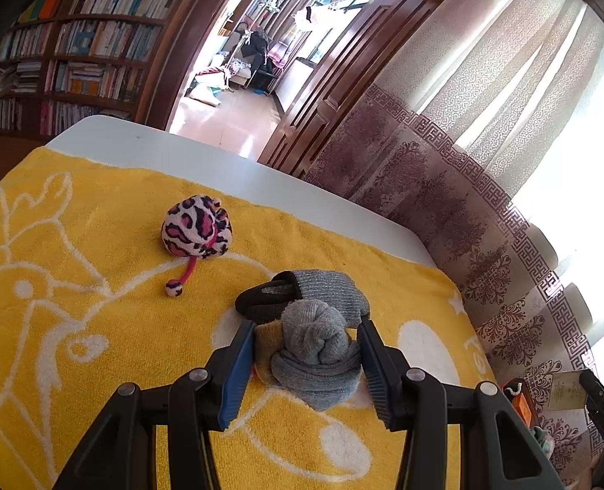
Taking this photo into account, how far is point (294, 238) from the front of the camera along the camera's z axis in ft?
1.04

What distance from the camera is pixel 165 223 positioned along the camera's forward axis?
17.8cm

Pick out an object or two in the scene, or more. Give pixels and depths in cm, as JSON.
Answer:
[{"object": "yellow towel", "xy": [97, 259], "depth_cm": 15.3}, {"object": "rolled grey sock", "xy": [315, 361], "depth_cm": 9.3}]

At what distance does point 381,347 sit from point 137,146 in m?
0.38

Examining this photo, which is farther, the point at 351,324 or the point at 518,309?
the point at 518,309

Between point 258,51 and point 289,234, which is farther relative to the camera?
point 258,51

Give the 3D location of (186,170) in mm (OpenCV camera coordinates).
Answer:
(-154, -102, 305)

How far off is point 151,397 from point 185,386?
1.5 centimetres

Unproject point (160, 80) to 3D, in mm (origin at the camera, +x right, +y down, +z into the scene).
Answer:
(-823, -974, 1076)

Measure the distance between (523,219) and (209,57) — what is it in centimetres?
357.9

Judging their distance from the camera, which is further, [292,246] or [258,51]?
[258,51]

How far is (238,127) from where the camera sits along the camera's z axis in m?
2.43

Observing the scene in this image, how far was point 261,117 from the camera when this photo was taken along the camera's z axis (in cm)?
297.3

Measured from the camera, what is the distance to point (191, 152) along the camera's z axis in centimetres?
34.6

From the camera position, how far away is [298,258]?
292 mm

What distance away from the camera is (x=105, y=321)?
0.13 meters

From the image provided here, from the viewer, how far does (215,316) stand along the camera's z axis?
0.18 m

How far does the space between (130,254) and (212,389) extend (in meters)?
0.16
